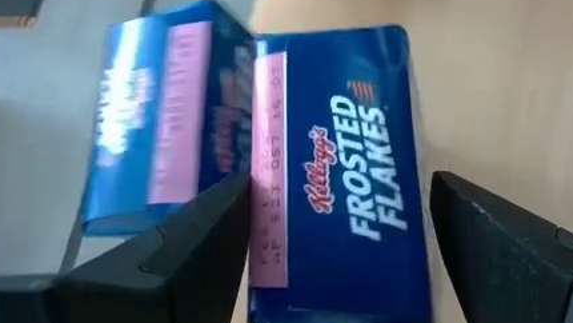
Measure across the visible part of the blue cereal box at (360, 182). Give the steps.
Physical span ≈ 3.7 cm
Edge pixels: (253, 182), (419, 182)
Span in pixels = 419 - 253 = 166 px
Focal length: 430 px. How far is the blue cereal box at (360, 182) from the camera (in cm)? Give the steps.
Depth = focal length * physical span / span in pixels = 430 * 3.7 / 166 = 9.6 cm
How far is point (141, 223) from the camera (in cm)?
11.6
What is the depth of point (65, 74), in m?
1.989
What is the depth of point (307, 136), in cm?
9.9
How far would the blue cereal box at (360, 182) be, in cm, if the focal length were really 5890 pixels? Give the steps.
Depth = focal length * physical span / span in pixels = 5890 * 3.7 / 166 = 131.3 cm
